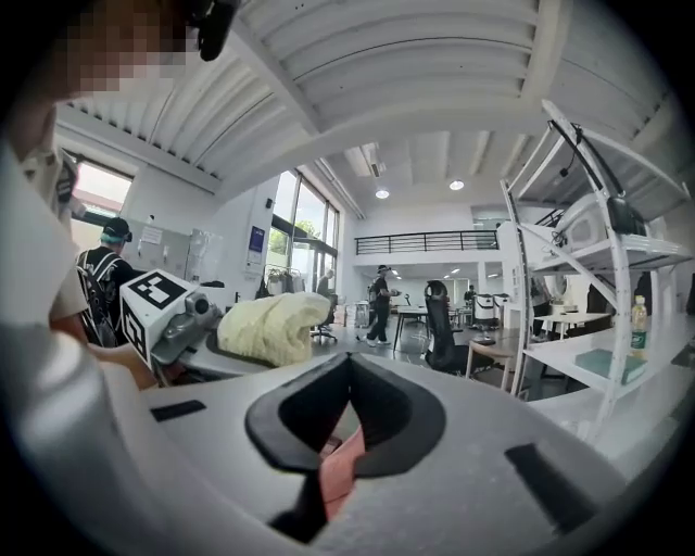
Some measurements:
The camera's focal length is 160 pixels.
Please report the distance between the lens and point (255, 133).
129 cm
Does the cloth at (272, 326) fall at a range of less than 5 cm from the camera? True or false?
false
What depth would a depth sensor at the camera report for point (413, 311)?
289 cm
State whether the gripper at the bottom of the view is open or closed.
The black gripper's tips are touching, so it is closed at the tips.
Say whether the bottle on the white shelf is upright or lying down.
The bottle is standing upright.
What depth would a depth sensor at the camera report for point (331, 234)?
632 cm
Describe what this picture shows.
A fisheye view from a gripper shows a bright white workshop with tall windows, a balcony with a black railing, several people, a pale yellow crumpled item, a marker-covered device and a white shelving unit on the right.
